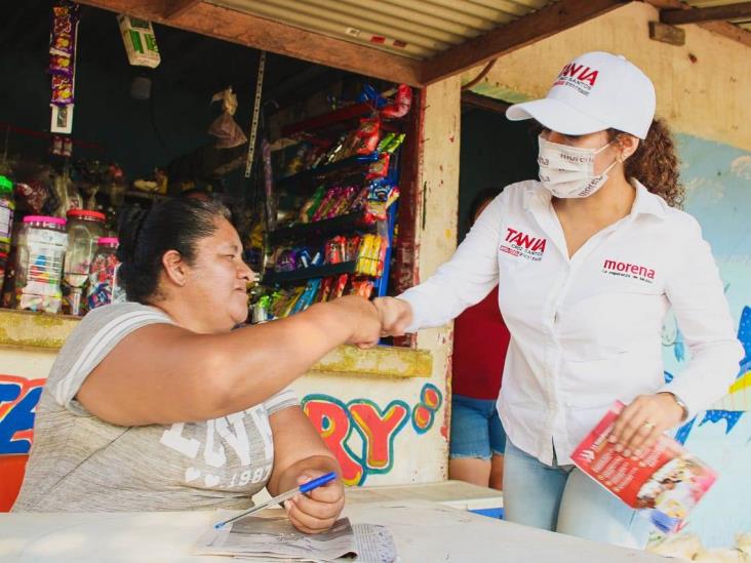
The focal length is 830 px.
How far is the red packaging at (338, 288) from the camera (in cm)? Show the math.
Edge pixels: (343, 273), (334, 299)
True size: about 13.0 cm
Apparent size = sqrt((343 - 334)^2 + (299 - 273)^2) = 28 px
Depth = focal length * true size / apparent size = 830 * 13.0 / 28 = 385.4 cm
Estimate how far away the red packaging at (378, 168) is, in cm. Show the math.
Edge pixels: (380, 154), (380, 178)
True size: about 11.3 cm
Apparent size = 178 - 154 = 24 px
Depth = focal length * true size / apparent size = 830 * 11.3 / 24 = 390.8 cm
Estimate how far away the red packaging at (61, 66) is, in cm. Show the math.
Edge pixels: (49, 62), (74, 62)
True size: about 10.4 cm
Apparent size = 74 - 49 = 25 px
Depth = focal length * true size / apparent size = 830 * 10.4 / 25 = 345.3 cm
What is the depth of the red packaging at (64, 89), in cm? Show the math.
Edge pixels: (62, 74), (62, 104)
True size: about 12.2 cm
Apparent size = 104 - 74 = 30 px
Depth = focal length * true size / apparent size = 830 * 12.2 / 30 = 337.5 cm
